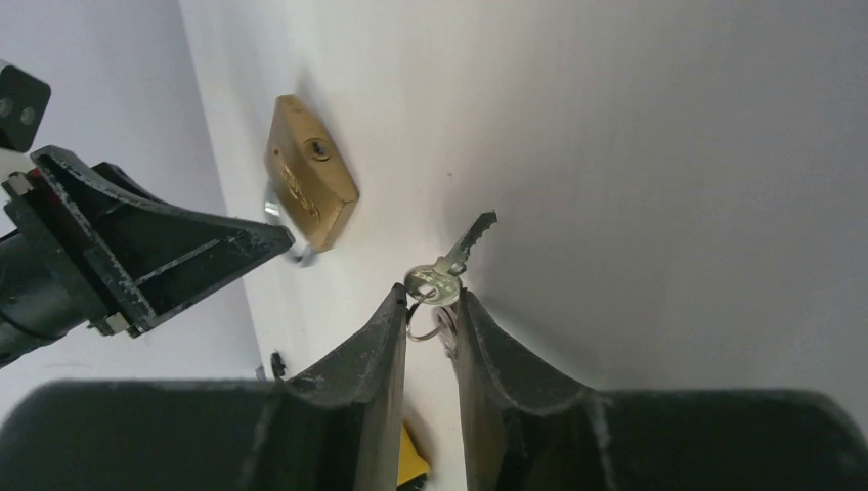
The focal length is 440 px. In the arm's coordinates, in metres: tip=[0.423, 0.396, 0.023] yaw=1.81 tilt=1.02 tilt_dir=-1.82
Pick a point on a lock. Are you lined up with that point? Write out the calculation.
Lock: pixel (311, 179)
Spot straight below the gripper: (432, 295)
Offset right in the picture ~ -0.094 m
Offset up in the picture ~ 0.015 m
Picture right, in the arm's axes = (cos(yaw), sin(yaw)) = (cos(1.81), sin(1.81)) = (-0.237, 0.972)
Picture up, in the arm's axes = (-sin(yaw), cos(yaw)) = (-0.972, -0.237)
Move = offset right * picture right + offset up * picture up = -0.094 * (-0.237, 0.972) + 0.015 * (-0.972, -0.237) = (0.008, -0.095) m
Goal = tip + move = (0.423, 0.396) + (0.008, -0.095) = (0.431, 0.301) m
Length of the move = sqrt(0.008**2 + (-0.095)**2) = 0.095 m
Lined up (within 0.02 m)? 0.095 >= 0.02, so no
